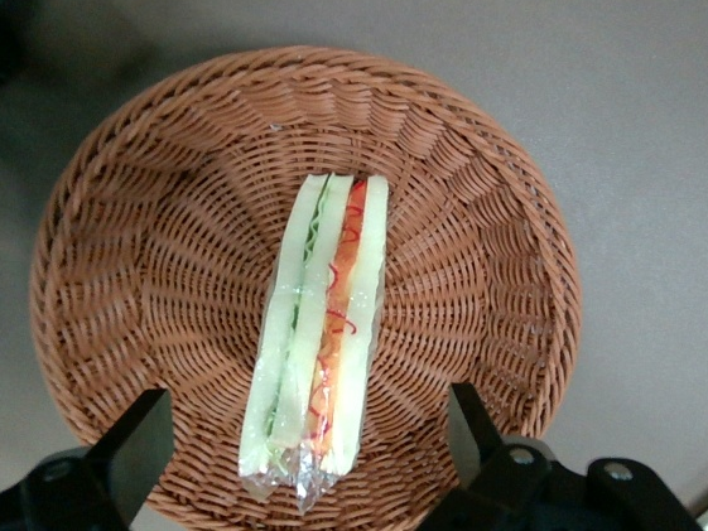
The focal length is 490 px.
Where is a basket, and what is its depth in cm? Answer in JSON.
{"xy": [145, 242], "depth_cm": 29.0}
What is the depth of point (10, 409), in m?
0.329
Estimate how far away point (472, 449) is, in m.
0.116
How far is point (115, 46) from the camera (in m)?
0.276
